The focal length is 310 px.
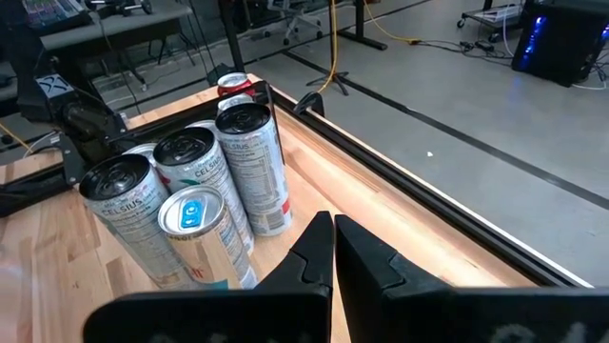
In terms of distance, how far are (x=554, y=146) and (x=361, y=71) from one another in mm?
1547

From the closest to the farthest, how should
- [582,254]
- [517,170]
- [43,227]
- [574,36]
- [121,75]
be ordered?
[43,227] → [582,254] → [517,170] → [574,36] → [121,75]

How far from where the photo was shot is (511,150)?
178.1 cm

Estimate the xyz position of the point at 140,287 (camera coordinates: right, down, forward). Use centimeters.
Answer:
(-22.0, 15.0, 39.5)

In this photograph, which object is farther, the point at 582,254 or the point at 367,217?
the point at 582,254

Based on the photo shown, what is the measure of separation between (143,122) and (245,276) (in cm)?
58.1

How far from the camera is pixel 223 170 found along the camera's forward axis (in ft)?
0.94

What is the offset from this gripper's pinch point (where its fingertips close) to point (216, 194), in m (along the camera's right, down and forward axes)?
(-0.088, 0.001, 0.144)

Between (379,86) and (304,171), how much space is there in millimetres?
2164

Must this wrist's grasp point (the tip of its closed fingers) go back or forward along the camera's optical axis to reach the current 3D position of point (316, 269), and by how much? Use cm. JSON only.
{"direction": "back", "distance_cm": 4.4}

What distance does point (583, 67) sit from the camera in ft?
7.09

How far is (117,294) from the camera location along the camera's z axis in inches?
15.37

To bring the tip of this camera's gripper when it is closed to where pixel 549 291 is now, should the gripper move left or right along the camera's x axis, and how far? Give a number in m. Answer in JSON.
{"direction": "right", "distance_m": 0.018}

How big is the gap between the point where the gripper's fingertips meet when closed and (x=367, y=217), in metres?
0.35

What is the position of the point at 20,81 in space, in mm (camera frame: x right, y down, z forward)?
(-436, -134, 458)

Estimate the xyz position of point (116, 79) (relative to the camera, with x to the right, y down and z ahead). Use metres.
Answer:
(-1.979, -0.933, 3.112)

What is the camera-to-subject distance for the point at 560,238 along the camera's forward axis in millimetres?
1326

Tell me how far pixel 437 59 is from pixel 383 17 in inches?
54.24

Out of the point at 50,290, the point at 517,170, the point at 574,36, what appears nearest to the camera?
the point at 50,290

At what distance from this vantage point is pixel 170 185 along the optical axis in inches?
10.48

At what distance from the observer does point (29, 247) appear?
463 mm

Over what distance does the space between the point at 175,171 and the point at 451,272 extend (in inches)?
12.88

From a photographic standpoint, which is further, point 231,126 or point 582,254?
point 582,254

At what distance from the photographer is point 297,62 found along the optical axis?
300.4 centimetres

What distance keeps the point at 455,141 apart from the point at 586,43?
1.21 meters

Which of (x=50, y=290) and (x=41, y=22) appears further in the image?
(x=41, y=22)

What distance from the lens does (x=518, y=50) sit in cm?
246.4
